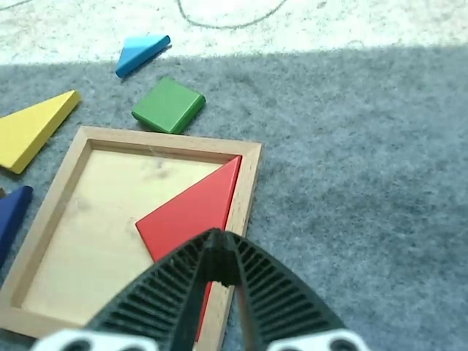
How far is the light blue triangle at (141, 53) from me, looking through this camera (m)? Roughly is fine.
roughly 0.24 m
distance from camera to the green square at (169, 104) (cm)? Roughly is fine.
roughly 21 cm
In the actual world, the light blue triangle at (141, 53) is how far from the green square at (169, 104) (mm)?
roughly 56 mm
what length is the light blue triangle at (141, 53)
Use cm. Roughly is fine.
roughly 4 cm
